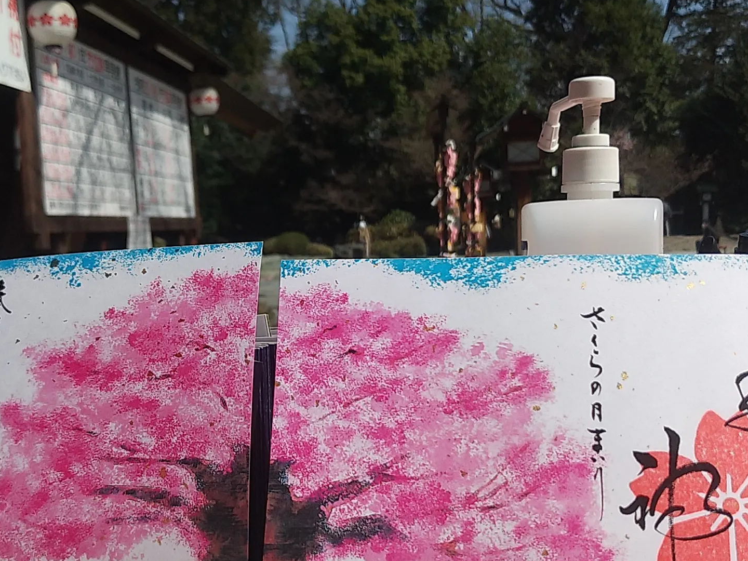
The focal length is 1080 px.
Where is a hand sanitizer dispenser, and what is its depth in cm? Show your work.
Position in the image: (590, 189)
Endpoints: (574, 81), (600, 253)
Size in pixels = √((600 - 574)² + (253 - 81)²) = 174 px
True size ≈ 10.2 cm
Depth = focal length × true size / size in pixels = 1080 × 10.2 / 174 = 63.3 cm
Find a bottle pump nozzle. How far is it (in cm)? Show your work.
Position in the image: (588, 146)
Endpoints: (581, 77), (589, 198)
Size in pixels = √((589 - 581)² + (198 - 77)²) = 121 px
True size ≈ 7.3 cm
Depth = focal length × true size / size in pixels = 1080 × 7.3 / 121 = 65.2 cm
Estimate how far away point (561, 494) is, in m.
0.510
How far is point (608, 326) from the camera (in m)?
0.527
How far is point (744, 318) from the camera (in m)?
0.516
